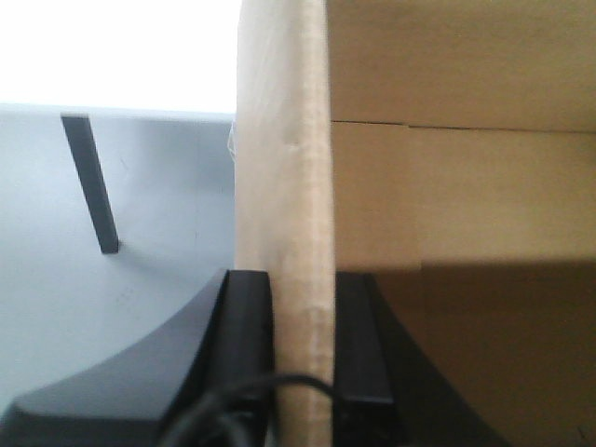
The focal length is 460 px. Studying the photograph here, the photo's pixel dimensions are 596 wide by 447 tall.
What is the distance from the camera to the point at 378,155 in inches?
14.66

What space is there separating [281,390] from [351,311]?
21 millimetres

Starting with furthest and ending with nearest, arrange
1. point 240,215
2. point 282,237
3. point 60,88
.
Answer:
point 60,88, point 240,215, point 282,237

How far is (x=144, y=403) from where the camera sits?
2.24 inches

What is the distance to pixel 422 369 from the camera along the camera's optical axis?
78 mm

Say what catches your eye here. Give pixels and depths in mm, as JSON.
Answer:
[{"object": "box", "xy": [280, 168], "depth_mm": 112}]

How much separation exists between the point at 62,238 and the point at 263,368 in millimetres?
1306

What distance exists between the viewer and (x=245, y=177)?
0.183 meters

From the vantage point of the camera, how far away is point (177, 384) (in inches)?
2.47

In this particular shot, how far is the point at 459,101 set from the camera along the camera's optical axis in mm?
352

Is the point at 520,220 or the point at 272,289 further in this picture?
the point at 520,220

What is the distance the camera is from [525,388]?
12.71 inches

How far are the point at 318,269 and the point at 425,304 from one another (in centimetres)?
28.5

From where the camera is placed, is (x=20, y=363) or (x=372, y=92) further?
(x=20, y=363)

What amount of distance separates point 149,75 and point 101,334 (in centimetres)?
82.2

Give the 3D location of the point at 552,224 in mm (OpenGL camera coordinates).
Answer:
(217, -18, -375)

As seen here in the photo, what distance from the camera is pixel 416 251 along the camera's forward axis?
34.7 centimetres

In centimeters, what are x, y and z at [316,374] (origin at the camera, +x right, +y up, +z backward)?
(0.5, -2.9, -7.8)
